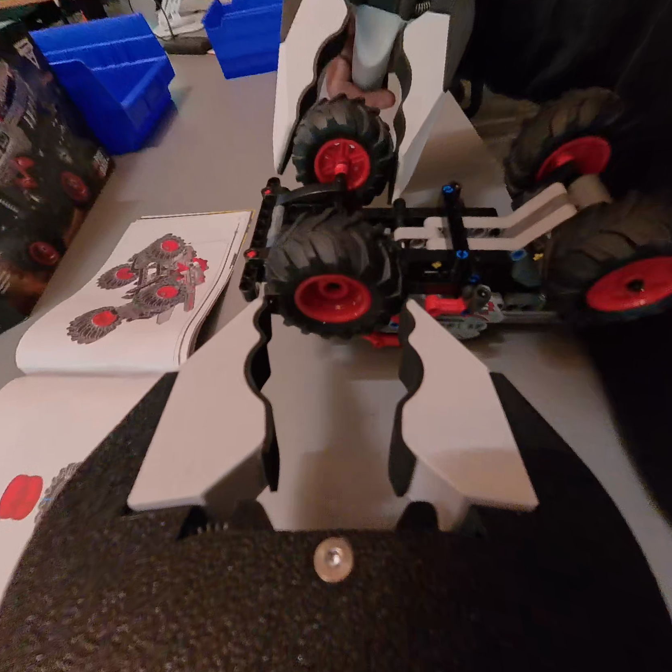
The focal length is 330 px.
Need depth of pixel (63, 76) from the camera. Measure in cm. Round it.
36 centimetres

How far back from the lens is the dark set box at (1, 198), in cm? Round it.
27 centimetres

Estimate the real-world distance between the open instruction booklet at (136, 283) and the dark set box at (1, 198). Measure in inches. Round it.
5 inches

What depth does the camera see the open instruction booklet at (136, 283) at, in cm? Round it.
28 centimetres

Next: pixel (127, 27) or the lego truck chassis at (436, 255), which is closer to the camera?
The lego truck chassis at (436, 255)

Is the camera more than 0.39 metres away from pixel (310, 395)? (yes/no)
No

